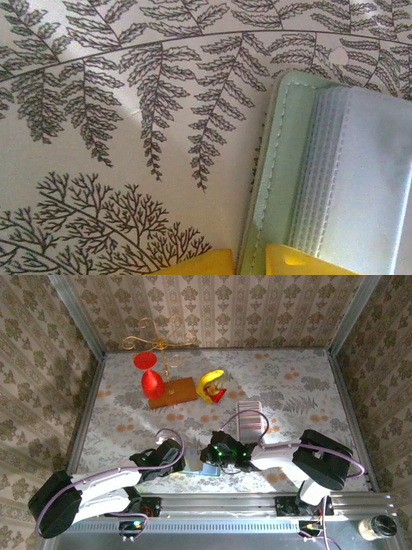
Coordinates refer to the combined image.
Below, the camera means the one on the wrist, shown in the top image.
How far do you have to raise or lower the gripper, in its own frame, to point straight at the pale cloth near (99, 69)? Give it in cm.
Up by 5.4 centimeters
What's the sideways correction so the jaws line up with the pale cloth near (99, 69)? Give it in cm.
Left by 3.7 centimeters
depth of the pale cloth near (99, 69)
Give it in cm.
Roughly 7.9 centimeters
